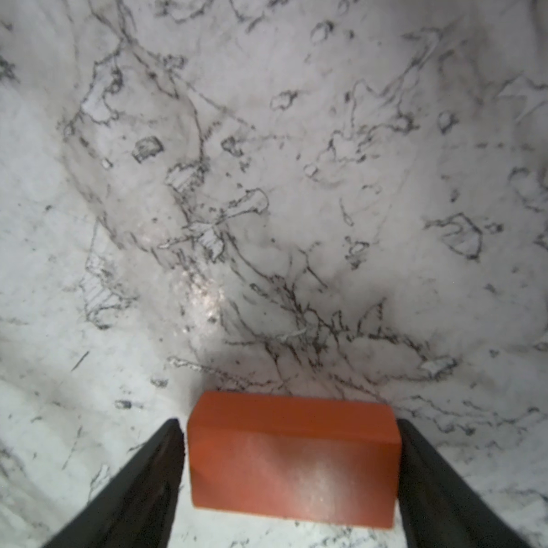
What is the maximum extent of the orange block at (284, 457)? Approximately 59 mm.
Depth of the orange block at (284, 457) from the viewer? Approximately 85 mm.
